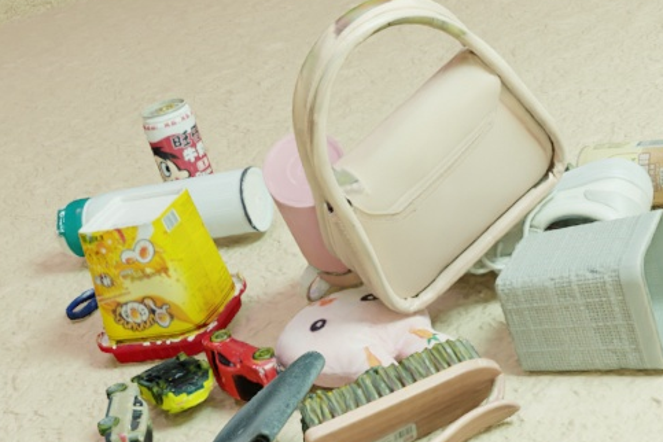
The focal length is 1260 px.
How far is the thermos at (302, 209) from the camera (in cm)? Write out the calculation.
Edge pixels: (270, 148), (333, 290)
Real span across the line of sight ≈ 12.7 cm
Span in pixels = √((333 − 270)² + (290 − 148)²) = 155 px
Distance = focal length × real span ÷ span in pixels = 1260 × 12.7 ÷ 155 = 103.2 cm
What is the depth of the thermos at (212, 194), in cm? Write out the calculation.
Edge pixels: (58, 237), (271, 200)
Real span across the line of sight ≈ 22.1 cm
Span in pixels = √((271 − 58)² + (237 − 200)²) = 216 px
Distance = focal length × real span ÷ span in pixels = 1260 × 22.1 ÷ 216 = 128.9 cm
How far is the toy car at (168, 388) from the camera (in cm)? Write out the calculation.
Edge pixels: (147, 400), (210, 368)
Real span across the line of sight ≈ 5.5 cm
Span in pixels = √((210 − 147)² + (400 − 368)²) = 71 px
Distance = focal length × real span ÷ span in pixels = 1260 × 5.5 ÷ 71 = 97.6 cm
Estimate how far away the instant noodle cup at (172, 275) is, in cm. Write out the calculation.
Edge pixels: (144, 196), (173, 356)
Real span across the line of sight ≈ 14.2 cm
Span in pixels = √((173 − 144)² + (356 − 196)²) = 163 px
Distance = focal length × real span ÷ span in pixels = 1260 × 14.2 ÷ 163 = 109.8 cm
